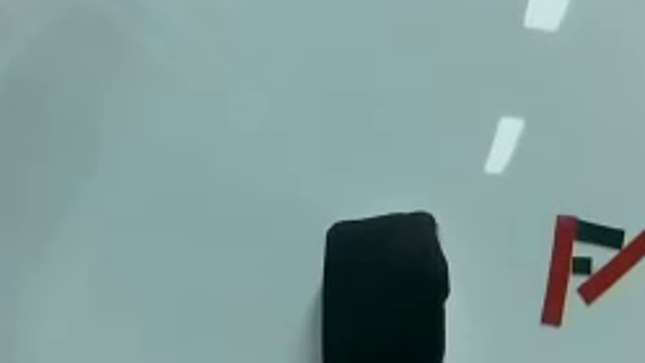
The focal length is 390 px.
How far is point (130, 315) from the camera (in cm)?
23.4
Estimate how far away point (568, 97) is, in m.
0.204
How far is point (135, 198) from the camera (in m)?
0.254
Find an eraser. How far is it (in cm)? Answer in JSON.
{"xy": [387, 340], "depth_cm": 16.2}
